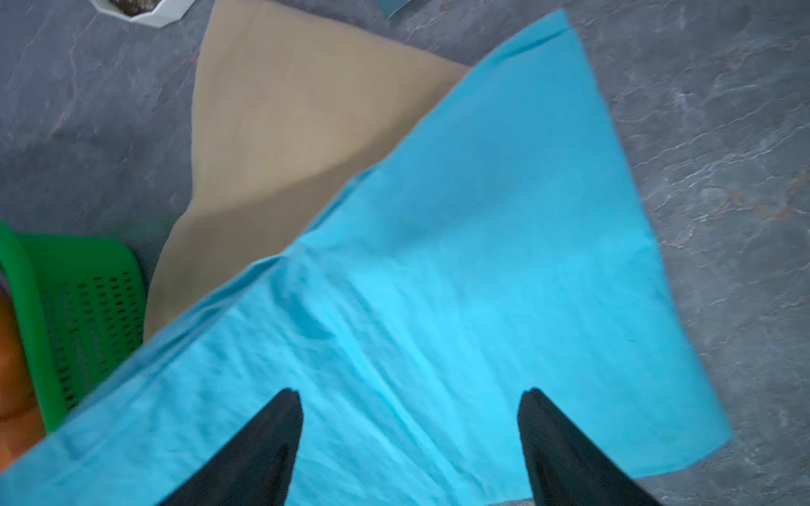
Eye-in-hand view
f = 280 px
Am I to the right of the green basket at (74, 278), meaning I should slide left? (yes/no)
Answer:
yes
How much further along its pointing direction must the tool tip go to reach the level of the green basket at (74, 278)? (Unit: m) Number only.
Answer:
0.138
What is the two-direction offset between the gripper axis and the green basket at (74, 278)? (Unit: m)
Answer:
0.279 to the left / 0.039 down
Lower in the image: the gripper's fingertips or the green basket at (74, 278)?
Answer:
the gripper's fingertips
